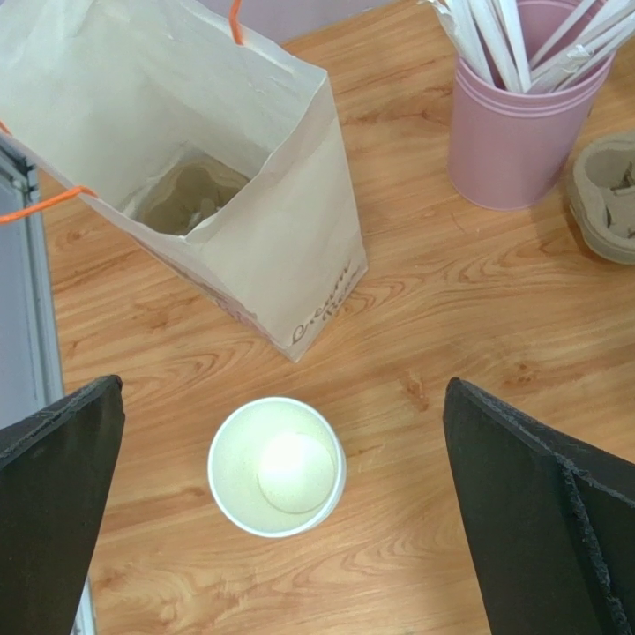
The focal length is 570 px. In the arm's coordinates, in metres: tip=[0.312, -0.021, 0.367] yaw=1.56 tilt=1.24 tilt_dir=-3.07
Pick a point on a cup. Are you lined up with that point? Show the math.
Cup: at (274, 461)
Going straight down, the gripper lands at: (378, 491)
Error right in the picture ≈ -0.078 m
Error up in the picture ≈ 0.020 m
Picture right, in the arm's axes = (cos(yaw), sin(yaw)) = (cos(1.56), sin(1.56)) = (0.011, 1.000)
Picture up, in the arm's axes = (-sin(yaw), cos(yaw)) = (-1.000, 0.011)
Move = error right · picture right + error up · picture up = -0.078 · (0.011, 1.000) + 0.020 · (-1.000, 0.011) = (-0.021, -0.078) m
New position = tip + move = (0.312, -0.021) + (-0.021, -0.078) = (0.291, -0.099) m
Length of the move = √((-0.021)² + (-0.078)²) = 0.081 m
Lined up (within 0.02 m)? 0.081 ≥ 0.02, so no
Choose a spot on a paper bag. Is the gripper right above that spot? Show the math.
Paper bag: at (122, 85)
Going straight down, the gripper lands at: (378, 491)
Error right in the picture ≈ -0.173 m
Error up in the picture ≈ 0.294 m
Picture right, in the arm's axes = (cos(yaw), sin(yaw)) = (cos(1.56), sin(1.56)) = (0.011, 1.000)
Picture up, in the arm's axes = (-sin(yaw), cos(yaw)) = (-1.000, 0.011)
Move = error right · picture right + error up · picture up = -0.173 · (0.011, 1.000) + 0.294 · (-1.000, 0.011) = (-0.296, -0.170) m
New position = tip + move = (0.312, -0.021) + (-0.296, -0.170) = (0.016, -0.191) m
Length of the move = √((-0.296)² + (-0.170)²) = 0.341 m
Lined up (within 0.02 m)? 0.341 ≥ 0.02, so no
